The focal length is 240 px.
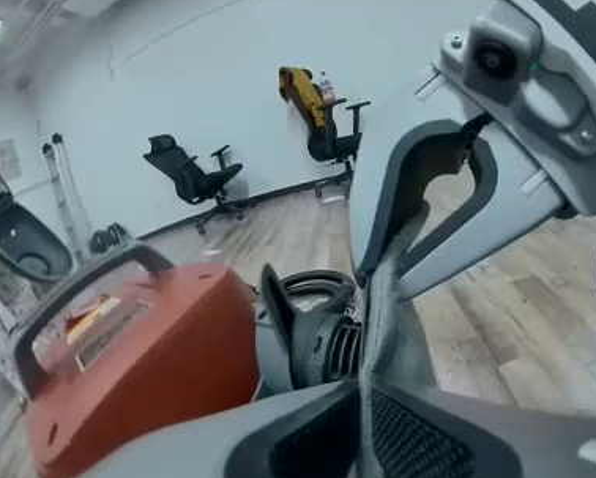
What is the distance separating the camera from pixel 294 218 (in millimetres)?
1827

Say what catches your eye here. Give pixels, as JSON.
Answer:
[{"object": "dust bag", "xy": [388, 339]}]

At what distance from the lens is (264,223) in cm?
196.5

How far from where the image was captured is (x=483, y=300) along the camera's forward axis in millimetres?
537

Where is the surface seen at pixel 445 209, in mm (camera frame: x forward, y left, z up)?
(1211, -844, 195)

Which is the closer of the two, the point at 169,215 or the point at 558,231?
the point at 558,231

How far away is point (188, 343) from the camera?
0.109 m

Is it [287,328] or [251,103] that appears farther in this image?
[251,103]

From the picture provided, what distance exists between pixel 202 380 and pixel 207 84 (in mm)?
3025

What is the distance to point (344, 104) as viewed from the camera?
89.89 inches

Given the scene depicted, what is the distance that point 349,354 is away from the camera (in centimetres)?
11.5

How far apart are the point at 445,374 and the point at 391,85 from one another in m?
2.622

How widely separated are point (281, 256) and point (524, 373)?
1112mm

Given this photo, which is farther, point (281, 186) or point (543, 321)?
point (281, 186)

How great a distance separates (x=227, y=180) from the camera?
2.461 m

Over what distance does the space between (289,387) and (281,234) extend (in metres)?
1.471

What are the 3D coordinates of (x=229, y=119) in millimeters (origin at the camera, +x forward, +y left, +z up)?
(2525, 772, 1291)

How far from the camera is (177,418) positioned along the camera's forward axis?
0.294ft
